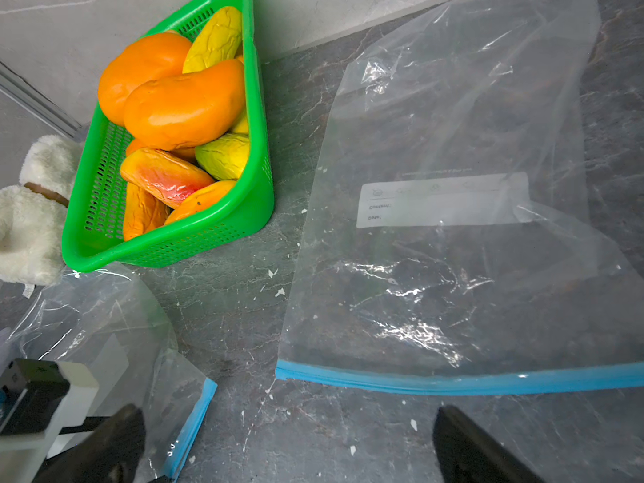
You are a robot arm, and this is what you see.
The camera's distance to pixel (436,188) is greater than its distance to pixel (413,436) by 2.7 inches.
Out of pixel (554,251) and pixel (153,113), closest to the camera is pixel (554,251).
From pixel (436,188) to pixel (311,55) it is 11.2 inches.
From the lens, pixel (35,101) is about 23.9 inches away.
